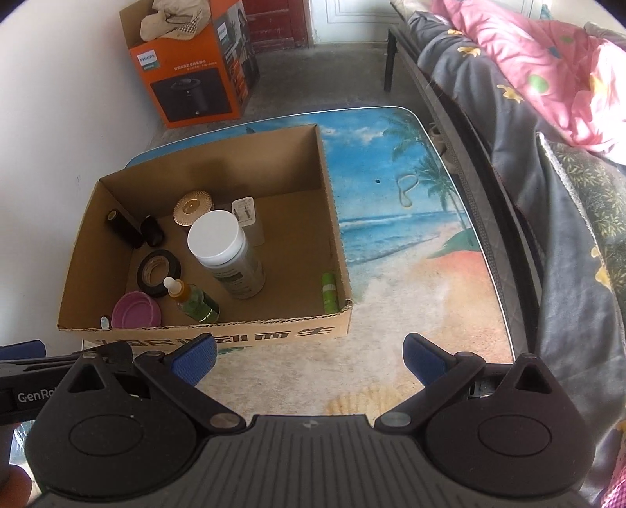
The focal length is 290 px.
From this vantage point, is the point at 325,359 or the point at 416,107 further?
the point at 416,107

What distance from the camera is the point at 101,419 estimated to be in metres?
0.05

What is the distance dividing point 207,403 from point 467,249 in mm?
346

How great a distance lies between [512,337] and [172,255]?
44.0 cm

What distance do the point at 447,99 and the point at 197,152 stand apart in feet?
1.91

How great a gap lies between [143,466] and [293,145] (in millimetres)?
325

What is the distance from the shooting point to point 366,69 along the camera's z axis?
128.8 cm

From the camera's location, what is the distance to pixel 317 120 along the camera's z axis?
45.4 centimetres

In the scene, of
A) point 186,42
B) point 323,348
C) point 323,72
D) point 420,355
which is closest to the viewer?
point 420,355

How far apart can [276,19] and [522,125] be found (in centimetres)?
166.0

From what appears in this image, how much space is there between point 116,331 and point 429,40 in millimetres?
834

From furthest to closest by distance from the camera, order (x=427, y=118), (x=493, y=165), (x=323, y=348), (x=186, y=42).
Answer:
1. (x=427, y=118)
2. (x=186, y=42)
3. (x=493, y=165)
4. (x=323, y=348)

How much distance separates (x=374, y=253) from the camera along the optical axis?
337 millimetres

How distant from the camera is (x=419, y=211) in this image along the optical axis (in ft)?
1.17

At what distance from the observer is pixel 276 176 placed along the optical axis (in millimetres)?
351

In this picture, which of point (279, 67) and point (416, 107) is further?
point (279, 67)

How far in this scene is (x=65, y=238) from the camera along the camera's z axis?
70.9 cm

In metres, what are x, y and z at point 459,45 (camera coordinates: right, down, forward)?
(0.339, -0.511, 0.464)

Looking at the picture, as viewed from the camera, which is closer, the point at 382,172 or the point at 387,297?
the point at 387,297

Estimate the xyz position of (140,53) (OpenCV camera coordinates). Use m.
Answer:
(-0.703, -0.874, 0.793)

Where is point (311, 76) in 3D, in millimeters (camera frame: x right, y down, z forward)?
(-5, -995, 1287)

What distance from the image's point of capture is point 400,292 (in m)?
0.31

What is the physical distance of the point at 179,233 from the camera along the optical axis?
374 millimetres
